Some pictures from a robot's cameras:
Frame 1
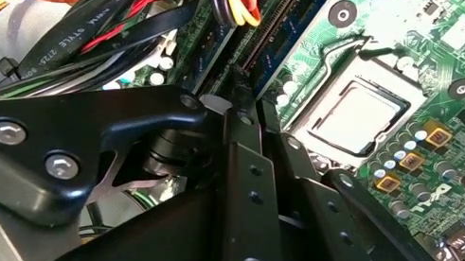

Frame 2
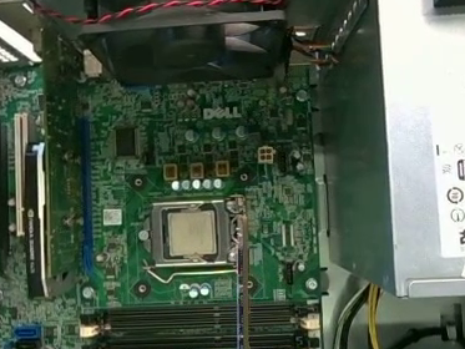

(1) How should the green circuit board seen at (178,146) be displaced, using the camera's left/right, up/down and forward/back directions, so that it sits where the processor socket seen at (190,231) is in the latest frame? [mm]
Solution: Right: 8 millimetres, then down: 59 millimetres, then back: 7 millimetres
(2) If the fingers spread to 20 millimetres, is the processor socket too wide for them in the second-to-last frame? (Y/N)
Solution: Y
